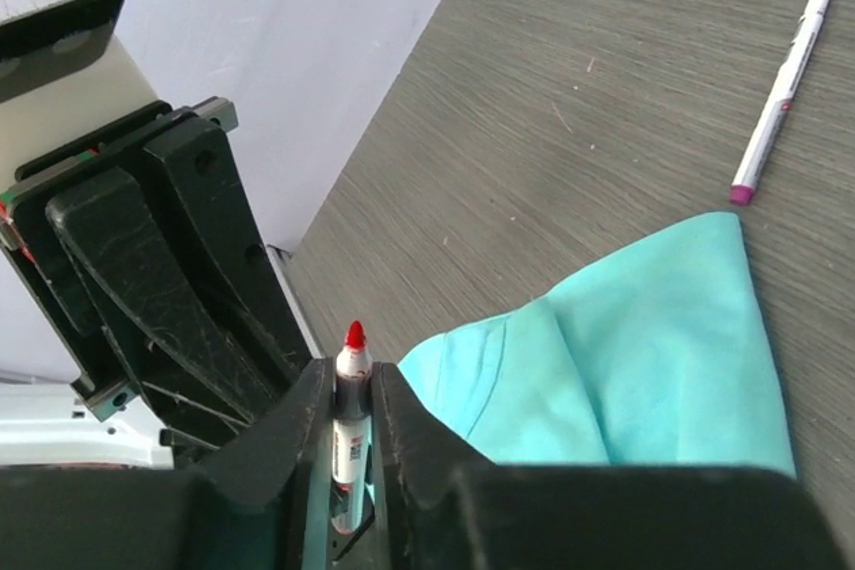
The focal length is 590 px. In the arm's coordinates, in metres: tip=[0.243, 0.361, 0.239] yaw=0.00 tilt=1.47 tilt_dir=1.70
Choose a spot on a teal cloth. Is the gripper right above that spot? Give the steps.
Teal cloth: pixel (618, 374)
Where the gripper would land: (725, 495)
Offset right in the image: about -0.028 m
Offset up in the image: about 0.067 m
Image right, in the arm's axes = (cos(yaw), sin(yaw)) = (cos(0.00), sin(0.00)) = (1.000, 0.000)
Image up, in the arm's axes = (-sin(yaw), cos(yaw)) = (0.000, 1.000)
Move = offset right * image right + offset up * image up = -0.028 * (1.000, 0.000) + 0.067 * (0.000, 1.000) = (-0.028, 0.067) m
Goal = tip + move = (0.243, 0.361) + (-0.028, 0.067) = (0.215, 0.428) m
Length of the move = sqrt((-0.028)^2 + 0.067^2) = 0.073 m
Lined up (within 0.02 m)? 0.073 >= 0.02, so no
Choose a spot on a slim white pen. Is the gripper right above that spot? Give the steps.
Slim white pen: pixel (777, 107)
Where the gripper would land: (725, 495)
Offset right in the image: about 0.086 m
Offset up in the image: about 0.174 m
Image right, in the arm's axes = (cos(yaw), sin(yaw)) = (cos(0.00), sin(0.00)) = (1.000, 0.000)
Image up, in the arm's axes = (-sin(yaw), cos(yaw)) = (0.000, 1.000)
Move = offset right * image right + offset up * image up = 0.086 * (1.000, 0.000) + 0.174 * (0.000, 1.000) = (0.086, 0.174) m
Goal = tip + move = (0.243, 0.361) + (0.086, 0.174) = (0.329, 0.535) m
Length of the move = sqrt(0.086^2 + 0.174^2) = 0.194 m
Lined up (within 0.02 m)? 0.194 >= 0.02, so no
